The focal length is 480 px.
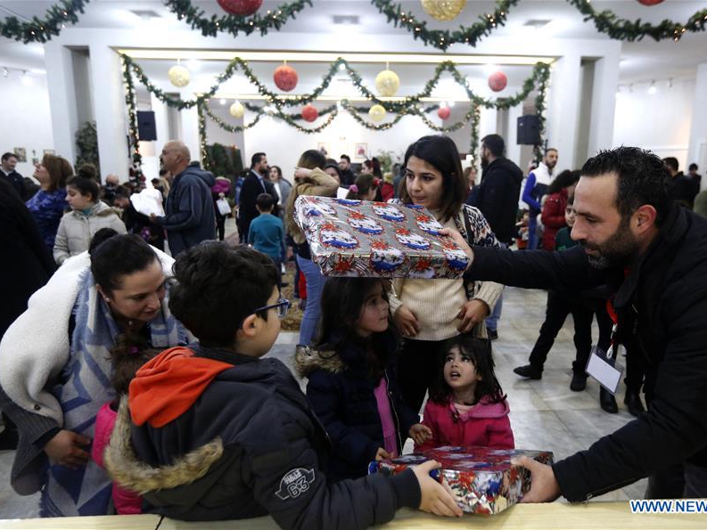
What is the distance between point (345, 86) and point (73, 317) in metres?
15.4

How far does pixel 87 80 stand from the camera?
928 centimetres

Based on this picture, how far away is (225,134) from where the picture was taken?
20.3 metres

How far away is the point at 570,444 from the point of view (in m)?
2.95

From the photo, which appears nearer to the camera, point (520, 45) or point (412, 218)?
point (412, 218)

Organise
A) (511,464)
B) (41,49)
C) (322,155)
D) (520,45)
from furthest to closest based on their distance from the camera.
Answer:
(41,49), (520,45), (322,155), (511,464)

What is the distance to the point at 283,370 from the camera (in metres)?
1.16

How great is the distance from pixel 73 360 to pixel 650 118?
18.2 meters

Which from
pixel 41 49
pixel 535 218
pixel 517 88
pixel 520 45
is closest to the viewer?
pixel 535 218

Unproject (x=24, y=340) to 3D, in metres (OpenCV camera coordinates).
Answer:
(-0.97, 0.22, 1.45)

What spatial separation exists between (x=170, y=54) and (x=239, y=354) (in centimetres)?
993

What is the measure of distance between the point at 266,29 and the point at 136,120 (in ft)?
11.4

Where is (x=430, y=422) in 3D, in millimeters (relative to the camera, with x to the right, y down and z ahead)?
(325, 668, 2022)

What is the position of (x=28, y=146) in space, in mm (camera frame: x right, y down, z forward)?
(-9128, -3339, 13833)

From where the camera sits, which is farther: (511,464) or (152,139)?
(152,139)

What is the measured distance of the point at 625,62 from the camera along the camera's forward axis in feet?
38.8

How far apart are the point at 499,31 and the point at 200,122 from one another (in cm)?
901

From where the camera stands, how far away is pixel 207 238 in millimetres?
4433

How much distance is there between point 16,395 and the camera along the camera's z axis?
4.73ft

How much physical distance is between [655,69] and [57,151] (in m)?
14.6

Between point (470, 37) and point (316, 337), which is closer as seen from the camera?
point (316, 337)

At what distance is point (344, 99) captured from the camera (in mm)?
14228

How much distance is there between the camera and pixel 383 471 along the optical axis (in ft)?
3.72
